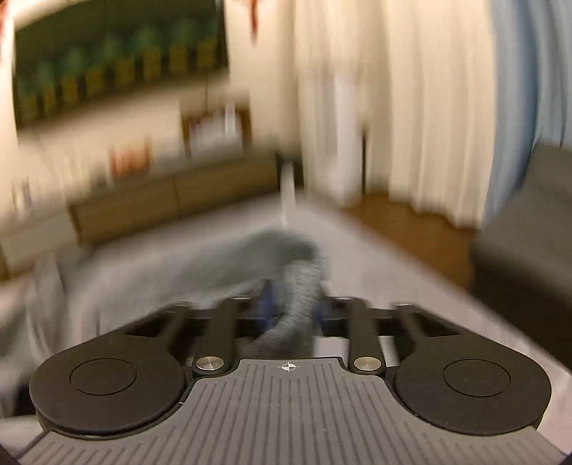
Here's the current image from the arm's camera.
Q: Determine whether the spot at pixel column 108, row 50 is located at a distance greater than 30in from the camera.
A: Yes
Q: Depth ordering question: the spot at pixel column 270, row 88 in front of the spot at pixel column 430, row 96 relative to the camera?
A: No
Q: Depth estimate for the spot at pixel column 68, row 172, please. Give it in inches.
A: 40.4in
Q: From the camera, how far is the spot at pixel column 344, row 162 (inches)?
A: 56.0in
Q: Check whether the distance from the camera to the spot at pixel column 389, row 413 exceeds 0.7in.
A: Yes
